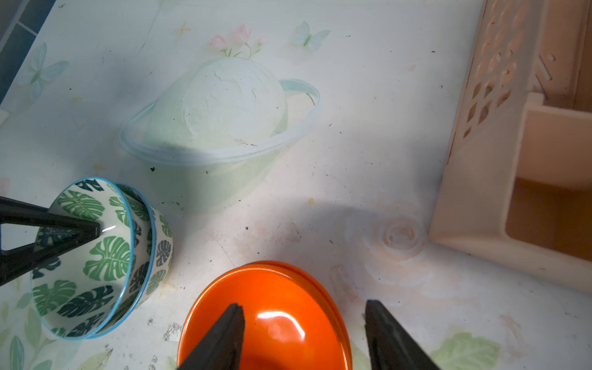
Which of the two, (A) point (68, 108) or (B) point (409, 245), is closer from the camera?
(B) point (409, 245)

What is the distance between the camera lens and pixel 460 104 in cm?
20.2

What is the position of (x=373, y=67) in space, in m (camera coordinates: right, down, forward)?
(0.087, -0.129, 0.234)

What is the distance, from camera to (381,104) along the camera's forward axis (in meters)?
0.22

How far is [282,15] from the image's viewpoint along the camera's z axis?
0.28 metres

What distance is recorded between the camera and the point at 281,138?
23.7 cm

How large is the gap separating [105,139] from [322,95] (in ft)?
1.01

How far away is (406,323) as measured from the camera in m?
0.18

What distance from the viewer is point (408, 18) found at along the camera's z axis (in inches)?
9.40

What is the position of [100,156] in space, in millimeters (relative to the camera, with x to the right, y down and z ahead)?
(-273, -43, 289)

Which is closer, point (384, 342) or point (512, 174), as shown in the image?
point (384, 342)

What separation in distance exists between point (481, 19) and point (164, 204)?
39.9cm

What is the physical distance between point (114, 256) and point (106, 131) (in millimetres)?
181

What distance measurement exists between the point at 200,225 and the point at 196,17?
0.960 ft

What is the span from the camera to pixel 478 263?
0.574 feet

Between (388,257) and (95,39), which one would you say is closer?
(388,257)

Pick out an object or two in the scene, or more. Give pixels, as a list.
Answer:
- orange bowls (272, 288)

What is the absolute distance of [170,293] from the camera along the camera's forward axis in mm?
225
